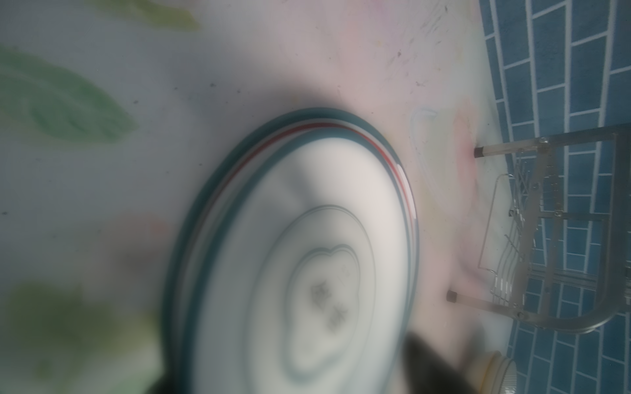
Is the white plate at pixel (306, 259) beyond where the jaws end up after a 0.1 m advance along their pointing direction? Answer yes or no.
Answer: No.
